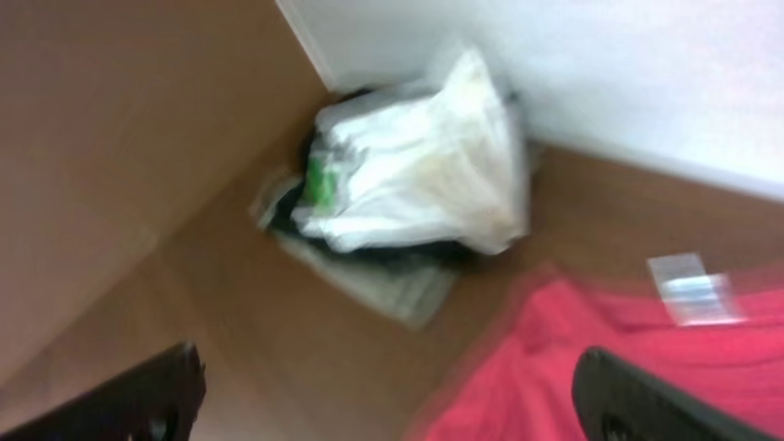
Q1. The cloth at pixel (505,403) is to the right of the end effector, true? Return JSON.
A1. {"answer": true}

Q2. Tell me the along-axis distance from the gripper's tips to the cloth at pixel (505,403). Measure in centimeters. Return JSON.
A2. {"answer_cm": 14.8}

